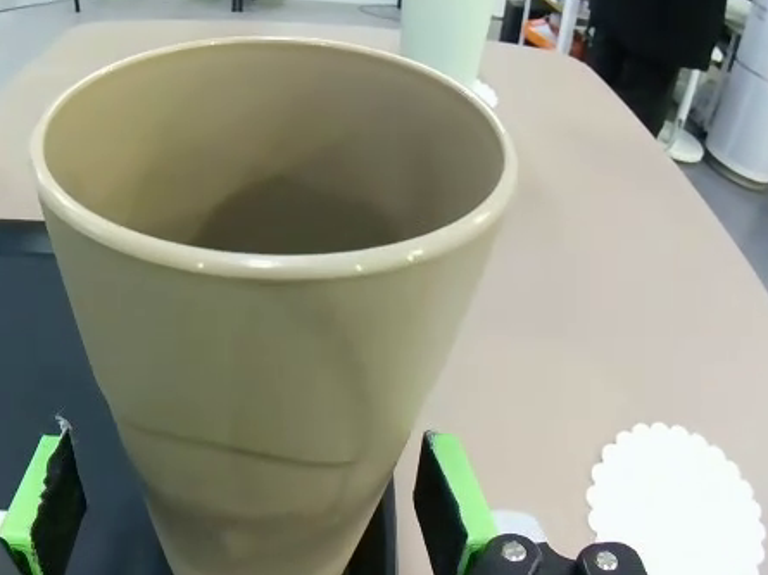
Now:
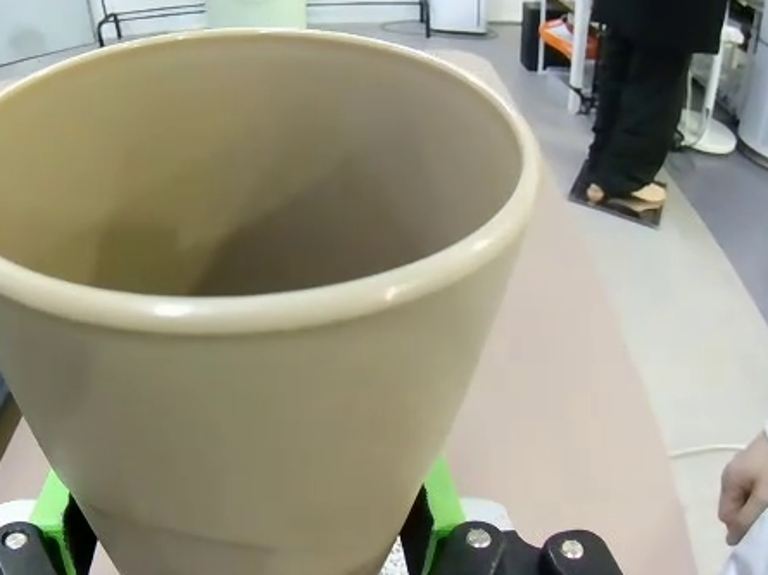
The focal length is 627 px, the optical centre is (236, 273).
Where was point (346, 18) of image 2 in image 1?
out of view
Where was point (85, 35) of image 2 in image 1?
out of view
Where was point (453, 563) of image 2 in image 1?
on the gripper
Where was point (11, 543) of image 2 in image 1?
on the gripper
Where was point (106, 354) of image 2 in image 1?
on the gripper
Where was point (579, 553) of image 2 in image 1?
on the gripper
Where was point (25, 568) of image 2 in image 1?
on the gripper
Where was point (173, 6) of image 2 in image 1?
out of view
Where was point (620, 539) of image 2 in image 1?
out of view
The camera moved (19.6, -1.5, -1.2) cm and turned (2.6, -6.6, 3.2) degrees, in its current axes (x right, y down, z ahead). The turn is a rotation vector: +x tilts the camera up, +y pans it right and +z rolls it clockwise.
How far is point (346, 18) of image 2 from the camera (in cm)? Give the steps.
Match in image 1: out of view, so can't triangulate
Depth by eye ≈ 364.1 cm
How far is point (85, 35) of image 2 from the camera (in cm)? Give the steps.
Match in image 1: out of view, so can't triangulate
Depth by eye ≈ 386.0 cm
